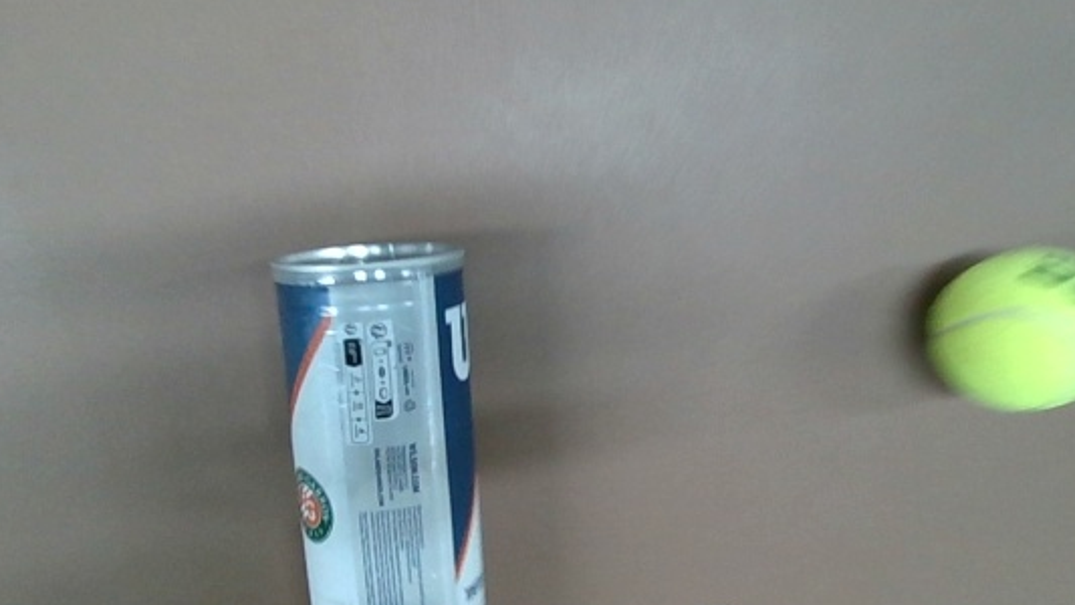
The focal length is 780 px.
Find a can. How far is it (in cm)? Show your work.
Pixel: (370, 311)
Opposite edges: (302, 508), (477, 495)
Size in pixels = √((477 - 302)² + (508 - 495)²) = 175 px
Real size ≈ 6.8 cm
Depth = focal length · real size / size in pixels = 780 · 6.8 / 175 = 30.3 cm
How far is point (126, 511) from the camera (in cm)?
36.3
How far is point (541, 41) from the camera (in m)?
0.32
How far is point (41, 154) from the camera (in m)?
0.33
